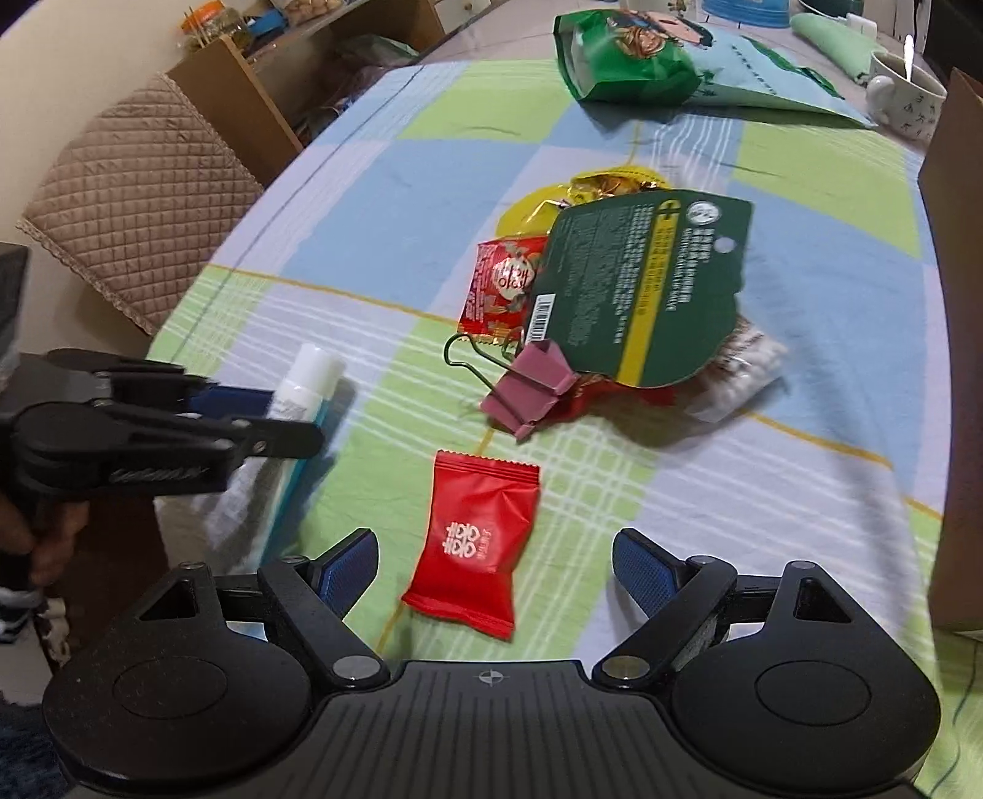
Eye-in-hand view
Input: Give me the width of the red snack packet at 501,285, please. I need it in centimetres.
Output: 3.2 centimetres
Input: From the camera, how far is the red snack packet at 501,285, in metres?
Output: 0.228 metres
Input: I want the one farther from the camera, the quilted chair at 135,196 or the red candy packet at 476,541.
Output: The quilted chair
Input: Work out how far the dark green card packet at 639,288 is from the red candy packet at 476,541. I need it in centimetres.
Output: 12.0 centimetres
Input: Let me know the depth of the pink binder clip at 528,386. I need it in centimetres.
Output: 19.6 centimetres
